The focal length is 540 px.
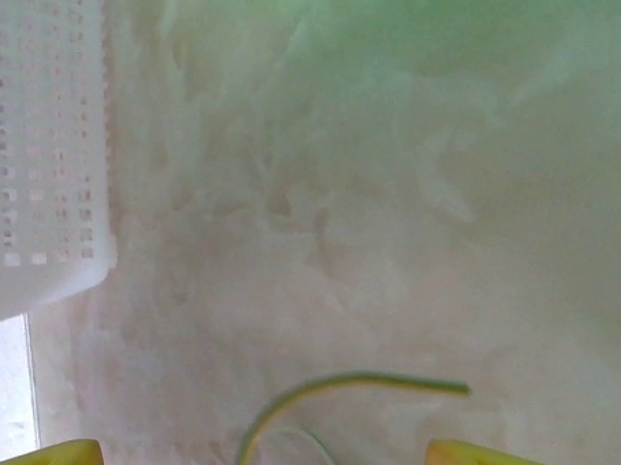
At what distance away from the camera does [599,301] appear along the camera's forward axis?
4.57 inches

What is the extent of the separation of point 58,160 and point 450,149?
0.209 m

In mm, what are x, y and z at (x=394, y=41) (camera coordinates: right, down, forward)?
(23, -53, 154)

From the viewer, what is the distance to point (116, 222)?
0.304 metres

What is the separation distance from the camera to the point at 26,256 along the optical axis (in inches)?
9.98

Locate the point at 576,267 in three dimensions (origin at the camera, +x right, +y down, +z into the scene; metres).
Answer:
(0.057, 0.008, 0.120)

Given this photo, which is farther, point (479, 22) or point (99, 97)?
point (99, 97)

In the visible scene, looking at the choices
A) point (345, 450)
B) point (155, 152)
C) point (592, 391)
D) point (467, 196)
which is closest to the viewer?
point (592, 391)

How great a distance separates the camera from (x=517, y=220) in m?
0.129

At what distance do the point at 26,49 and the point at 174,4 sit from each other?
0.078 meters

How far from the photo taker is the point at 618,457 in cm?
11.3

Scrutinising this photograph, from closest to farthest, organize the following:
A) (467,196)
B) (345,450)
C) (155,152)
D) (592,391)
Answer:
(592,391)
(467,196)
(345,450)
(155,152)

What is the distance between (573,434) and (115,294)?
0.258 m

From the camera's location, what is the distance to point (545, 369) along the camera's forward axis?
0.409ft

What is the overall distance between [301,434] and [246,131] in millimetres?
114

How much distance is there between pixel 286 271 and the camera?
7.55 inches

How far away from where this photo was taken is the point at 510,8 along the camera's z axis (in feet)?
0.425

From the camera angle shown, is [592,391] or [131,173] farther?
[131,173]

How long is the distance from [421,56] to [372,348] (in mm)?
83

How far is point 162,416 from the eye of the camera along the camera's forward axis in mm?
271

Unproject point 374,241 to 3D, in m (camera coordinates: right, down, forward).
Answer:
(0.018, 0.003, 0.161)

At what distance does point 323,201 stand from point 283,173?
0.023 metres

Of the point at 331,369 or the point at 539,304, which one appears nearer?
the point at 539,304
